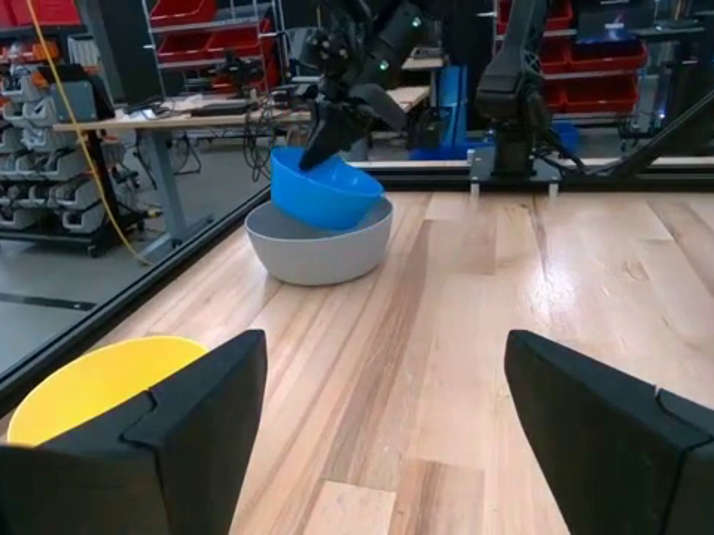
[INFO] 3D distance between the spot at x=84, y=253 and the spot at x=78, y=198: 37 cm
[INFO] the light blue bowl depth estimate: 46 cm
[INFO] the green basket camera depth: Green basket not found
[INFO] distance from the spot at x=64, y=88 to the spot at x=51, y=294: 100 cm
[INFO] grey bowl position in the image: x=319, y=248
